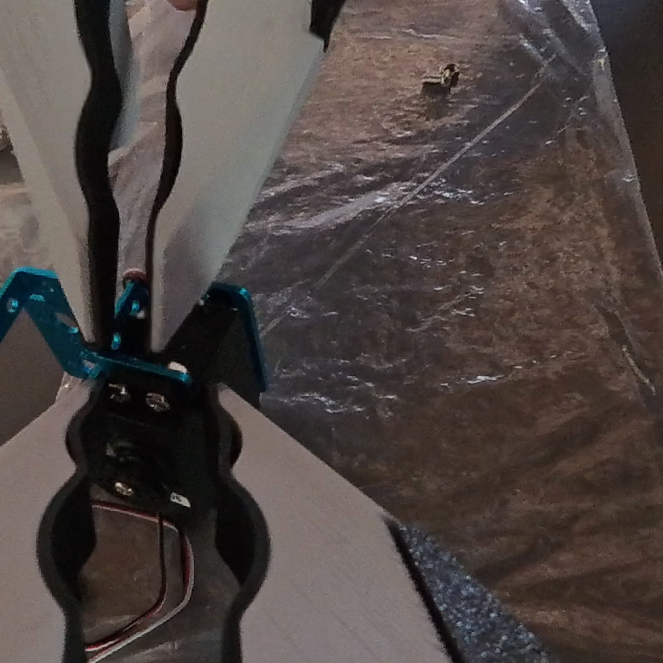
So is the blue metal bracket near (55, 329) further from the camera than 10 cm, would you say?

yes

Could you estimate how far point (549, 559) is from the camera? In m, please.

~0.170 m

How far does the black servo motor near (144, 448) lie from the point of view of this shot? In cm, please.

~14.6 cm

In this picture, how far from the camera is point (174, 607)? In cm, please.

~16.2 cm

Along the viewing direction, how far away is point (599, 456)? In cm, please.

~18.7 cm

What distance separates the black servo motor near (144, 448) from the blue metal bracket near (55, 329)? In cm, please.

~4.3 cm

